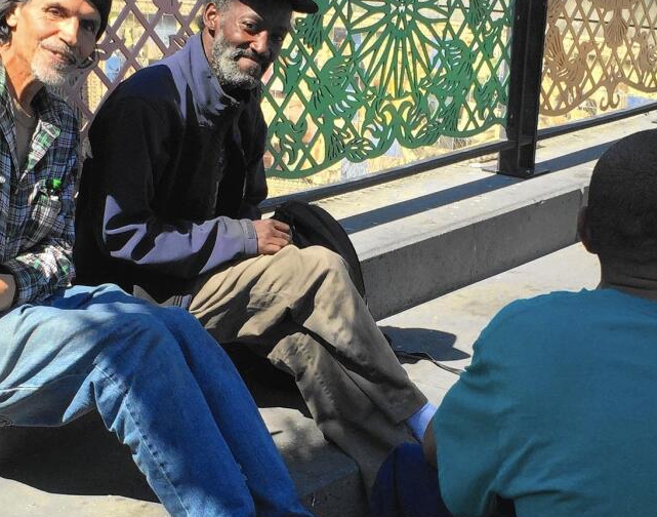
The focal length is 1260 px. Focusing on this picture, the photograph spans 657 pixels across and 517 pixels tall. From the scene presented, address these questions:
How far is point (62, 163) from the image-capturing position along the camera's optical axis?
3.30m

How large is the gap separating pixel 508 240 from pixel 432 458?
3165 mm

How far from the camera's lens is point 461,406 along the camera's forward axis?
80.5 inches

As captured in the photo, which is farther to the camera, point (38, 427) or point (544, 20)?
point (544, 20)

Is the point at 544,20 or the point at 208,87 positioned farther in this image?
the point at 544,20

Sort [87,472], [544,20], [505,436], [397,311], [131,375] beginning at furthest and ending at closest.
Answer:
[544,20] → [397,311] → [87,472] → [131,375] → [505,436]

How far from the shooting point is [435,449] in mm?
2416

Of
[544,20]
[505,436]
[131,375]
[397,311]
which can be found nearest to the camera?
[505,436]

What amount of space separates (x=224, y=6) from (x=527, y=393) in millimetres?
2094

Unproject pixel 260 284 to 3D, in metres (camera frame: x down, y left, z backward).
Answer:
(0.07, 0.19, -3.55)

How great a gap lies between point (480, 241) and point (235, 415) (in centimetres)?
241

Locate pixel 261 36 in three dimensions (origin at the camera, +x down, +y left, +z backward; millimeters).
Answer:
(-650, 195, -3666)

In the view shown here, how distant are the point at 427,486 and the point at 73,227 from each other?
1.39 m

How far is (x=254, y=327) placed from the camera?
3597 mm

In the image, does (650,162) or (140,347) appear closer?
(650,162)

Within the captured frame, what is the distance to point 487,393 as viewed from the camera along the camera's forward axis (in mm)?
1976

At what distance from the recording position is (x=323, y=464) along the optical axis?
3595 mm

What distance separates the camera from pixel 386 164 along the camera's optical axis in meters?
5.58

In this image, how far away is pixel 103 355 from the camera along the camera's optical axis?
9.58 ft

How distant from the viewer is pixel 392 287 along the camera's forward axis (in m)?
4.85

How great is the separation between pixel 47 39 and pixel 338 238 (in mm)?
1220

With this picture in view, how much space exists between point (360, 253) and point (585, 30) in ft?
7.67

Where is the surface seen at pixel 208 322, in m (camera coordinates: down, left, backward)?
(0.18, 0.34, -3.60)
